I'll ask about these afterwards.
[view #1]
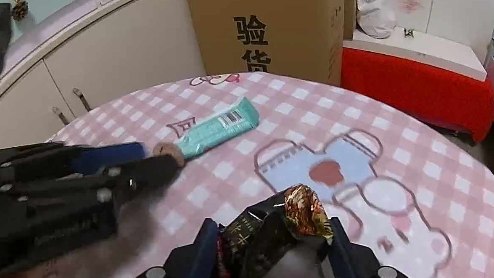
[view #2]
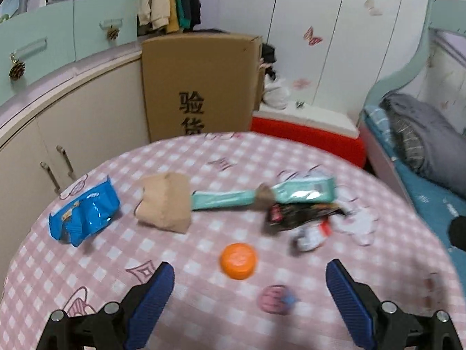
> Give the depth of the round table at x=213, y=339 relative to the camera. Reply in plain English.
I'd estimate 13.3 centimeters.
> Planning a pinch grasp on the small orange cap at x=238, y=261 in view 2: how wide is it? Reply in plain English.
It's about 3.1 centimeters across.
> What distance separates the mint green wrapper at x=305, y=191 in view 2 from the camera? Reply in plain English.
It's roughly 20.8 centimeters from the lens.
